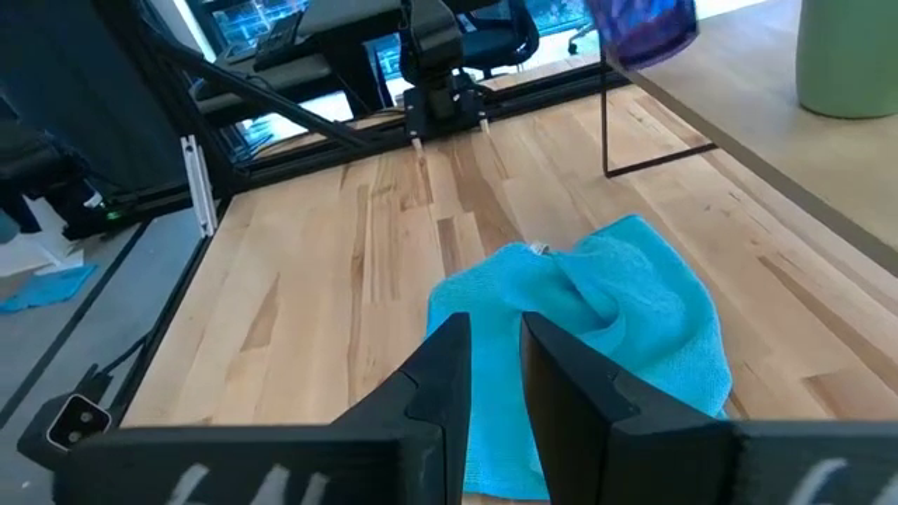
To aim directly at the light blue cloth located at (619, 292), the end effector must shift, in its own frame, down.
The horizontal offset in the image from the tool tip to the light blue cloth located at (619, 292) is 106 millimeters right.
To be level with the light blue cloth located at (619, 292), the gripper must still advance 202 millimeters.
